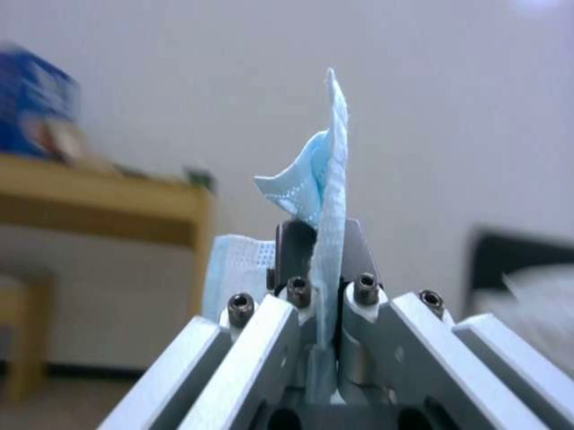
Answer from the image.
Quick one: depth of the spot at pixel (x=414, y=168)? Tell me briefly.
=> Roughly 173 centimeters.
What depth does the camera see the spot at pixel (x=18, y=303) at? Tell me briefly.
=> Estimated at 121 centimeters.
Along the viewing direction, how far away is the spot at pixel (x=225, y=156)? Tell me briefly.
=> Approximately 155 centimeters.
